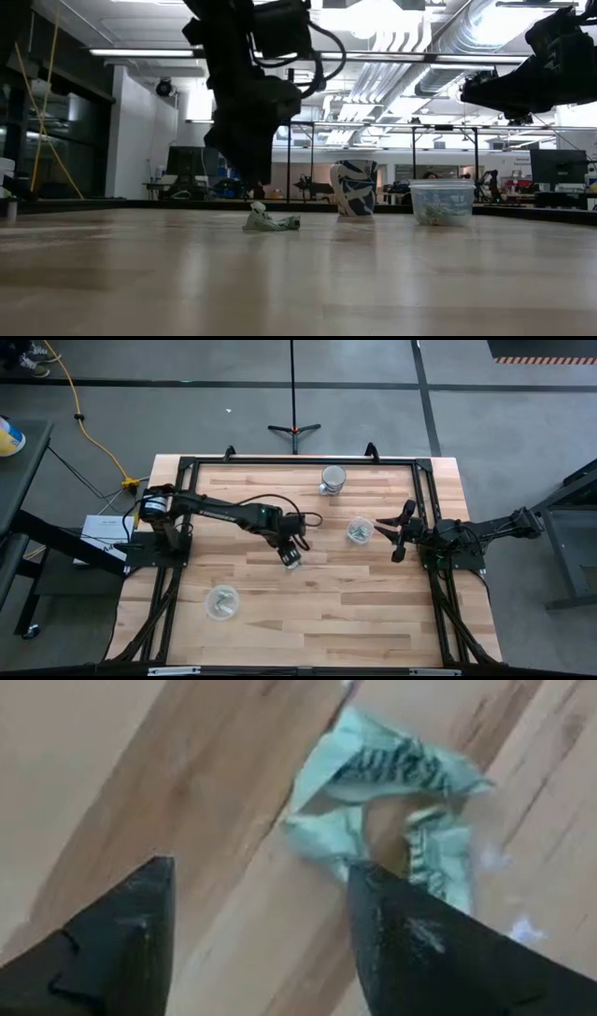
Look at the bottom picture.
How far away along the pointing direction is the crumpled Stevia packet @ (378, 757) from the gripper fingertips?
1.6 inches

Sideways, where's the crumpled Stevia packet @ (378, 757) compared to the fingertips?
right 1.2 inches

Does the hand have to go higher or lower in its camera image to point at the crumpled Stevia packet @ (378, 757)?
up

